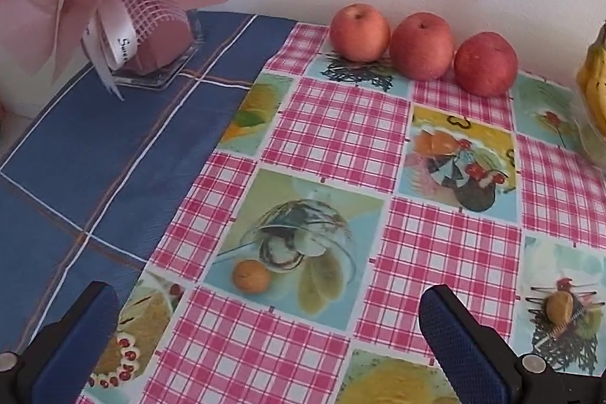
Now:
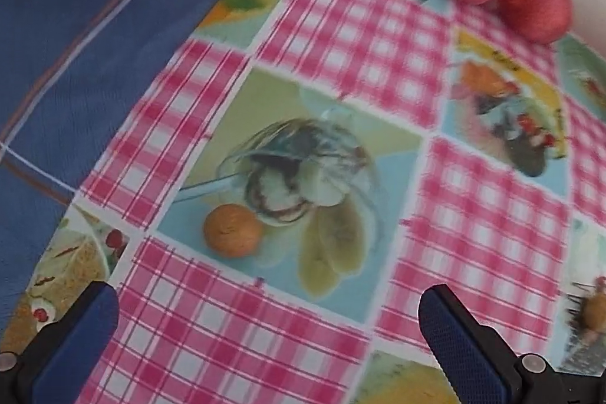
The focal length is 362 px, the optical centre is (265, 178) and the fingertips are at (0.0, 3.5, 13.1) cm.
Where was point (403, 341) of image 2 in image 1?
[377, 342]
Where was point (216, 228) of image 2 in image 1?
[239, 275]
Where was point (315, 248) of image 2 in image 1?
[309, 284]
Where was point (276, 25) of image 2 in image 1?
[273, 135]
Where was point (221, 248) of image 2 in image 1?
[244, 287]
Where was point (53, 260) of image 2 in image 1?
[132, 306]
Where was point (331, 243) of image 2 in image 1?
[320, 280]
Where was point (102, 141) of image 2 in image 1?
[162, 228]
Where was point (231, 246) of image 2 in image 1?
[250, 285]
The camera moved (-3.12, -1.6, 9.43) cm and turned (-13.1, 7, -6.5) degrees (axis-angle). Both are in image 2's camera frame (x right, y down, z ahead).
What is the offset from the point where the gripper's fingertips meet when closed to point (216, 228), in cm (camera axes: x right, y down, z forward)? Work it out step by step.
Same point in image 1: (239, 275)
Lens distortion: small
With the camera's turn undone = (239, 275) rotated by (13.1, -7, 6.5) degrees = (189, 185)
Shift in y = 185 − 228 = -43 px
Pixels from centre = 185 − 178 = 7 px
Depth = (focal length × move down − pixels from centre × move ahead) ÷ shift = (362 × (-1.6) − 7 × 9.43) ÷ (-43) = (-579.2 − 66.01) ÷ (-43) = -645.21 ÷ (-43) = 15.0 cm
Right of the camera = (x − centre x) × depth ÷ focal length = (216 − 265) × 15.0 ÷ 362 = -2.0 cm
Down from the camera = (y − centre y) × depth ÷ focal length = (228 − 178) × 15.0 ÷ 362 = 2.1 cm
Offset = (right, down, depth) − fingertips = (-2.0, 2.1, 15.0) − (0.0, 3.5, 13.1) = (-2.0, -1.4, 1.9) cm
Would the fingertips close on that exact spot? no
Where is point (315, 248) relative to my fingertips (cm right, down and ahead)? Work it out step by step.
Same point in image 1: (309, 284)
Lens distortion: small
With the camera's turn undone = (309, 284) rotated by (13.1, -7, 6.5) degrees = (256, 200)
Shift in x = 256 − 315 = -59 px
Pixels from centre = 256 − 265 = -9 px
Depth = (focal length × move right − pixels from centre × move ahead) ÷ shift = (362 × (-3.12) − (-9) × 9.43) ÷ (-59) = (-1129.44 − (-84.87)) ÷ (-59) = -1044.57 ÷ (-59) = 17.7 cm
Right of the camera = (x − centre x) × depth ÷ focal length = (315 − 265) × 17.7 ÷ 362 = 2.4 cm
Down from the camera = (y − centre y) × depth ÷ focal length = (248 − 178) × 17.7 ÷ 362 = 3.4 cm
Offset = (right, down, depth) − fingertips = (2.4, 3.4, 17.7) − (0.0, 3.5, 13.1) = (2.4, -0.1, 4.6) cm
Would the fingertips close on that exact spot? no
